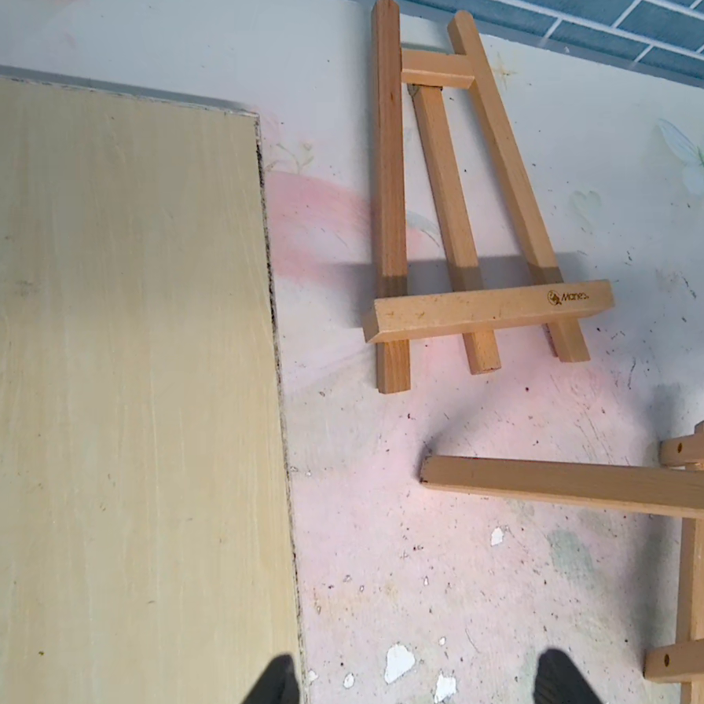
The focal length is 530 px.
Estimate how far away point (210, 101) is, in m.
0.358
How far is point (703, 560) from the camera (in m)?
0.378
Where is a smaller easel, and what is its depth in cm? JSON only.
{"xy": [474, 311], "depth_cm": 34.9}
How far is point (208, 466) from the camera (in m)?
0.290
